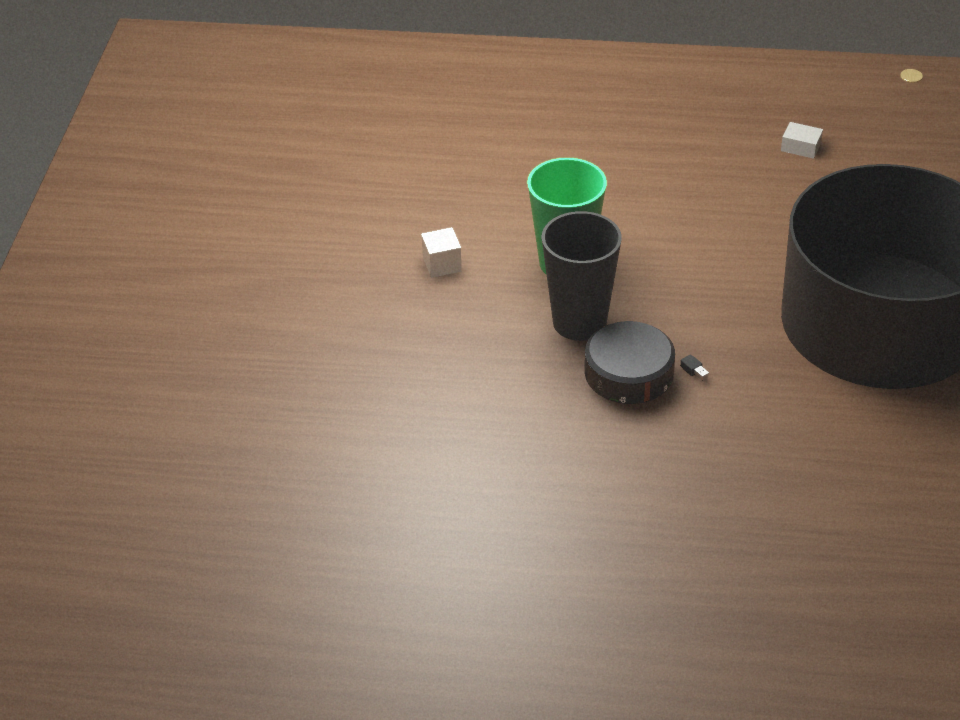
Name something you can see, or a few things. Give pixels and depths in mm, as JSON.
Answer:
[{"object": "cup", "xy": [580, 281], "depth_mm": 1656}]

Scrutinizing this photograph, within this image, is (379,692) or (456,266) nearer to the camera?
(379,692)

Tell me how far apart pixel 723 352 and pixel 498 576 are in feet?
1.15

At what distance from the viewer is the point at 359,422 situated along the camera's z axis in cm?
164.8

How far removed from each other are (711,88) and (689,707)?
2.793 ft

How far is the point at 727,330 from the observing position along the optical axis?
5.666ft

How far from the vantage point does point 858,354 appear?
1.64 m

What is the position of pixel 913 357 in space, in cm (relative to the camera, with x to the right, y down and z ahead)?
(40.2, -0.2, 163.4)

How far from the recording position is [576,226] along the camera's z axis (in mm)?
1697

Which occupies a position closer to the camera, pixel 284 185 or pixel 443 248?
pixel 443 248

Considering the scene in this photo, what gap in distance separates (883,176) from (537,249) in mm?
349

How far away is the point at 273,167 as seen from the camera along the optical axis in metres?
1.93

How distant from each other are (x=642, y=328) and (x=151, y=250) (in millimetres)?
527

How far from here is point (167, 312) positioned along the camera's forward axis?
5.790 ft

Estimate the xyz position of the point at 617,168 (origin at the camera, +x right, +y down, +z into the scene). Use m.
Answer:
(0.150, -0.208, 1.915)

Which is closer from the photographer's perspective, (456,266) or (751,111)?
(456,266)

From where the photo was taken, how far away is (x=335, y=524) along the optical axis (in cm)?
155.9

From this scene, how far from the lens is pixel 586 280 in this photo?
1655mm
